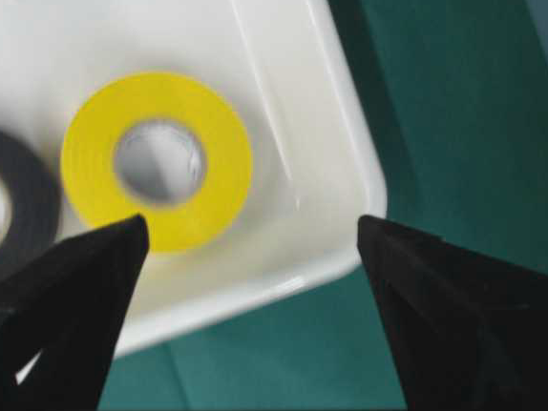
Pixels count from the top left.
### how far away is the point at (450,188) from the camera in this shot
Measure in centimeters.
29.7 centimeters

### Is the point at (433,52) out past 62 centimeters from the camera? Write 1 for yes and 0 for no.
0

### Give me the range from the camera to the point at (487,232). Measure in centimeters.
30.1 centimeters

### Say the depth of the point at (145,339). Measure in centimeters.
21.7 centimeters

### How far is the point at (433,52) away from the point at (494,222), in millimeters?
86 millimeters

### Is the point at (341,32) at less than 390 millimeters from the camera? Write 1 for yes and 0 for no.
1

